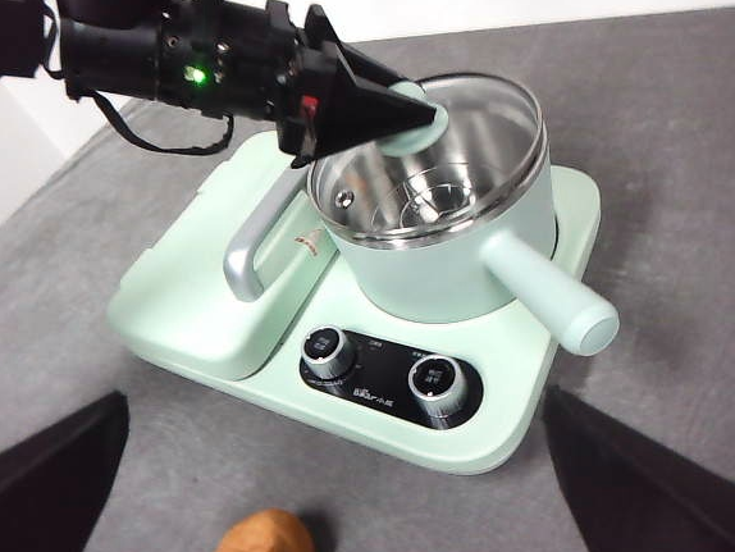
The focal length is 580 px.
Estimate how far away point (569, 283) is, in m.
0.303
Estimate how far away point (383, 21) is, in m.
0.825
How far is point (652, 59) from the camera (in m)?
0.588
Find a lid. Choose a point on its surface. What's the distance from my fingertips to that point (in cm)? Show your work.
Where the fingertips would meet: at (340, 408), depth ≈ 12.3 cm
Lid: at (378, 200), depth ≈ 39.5 cm
Ahead = object depth - fingertip depth = 39.5 - 12.3 = 27.2 cm
Right of the fingertips ≈ 2.8 cm
Down from the fingertips ≈ -7.7 cm
Straight-line distance = sqrt(ahead^2 + right^2 + down^2) = sqrt(27.2^2 + 2.8^2 + (-7.7)^2) = 28.4 cm
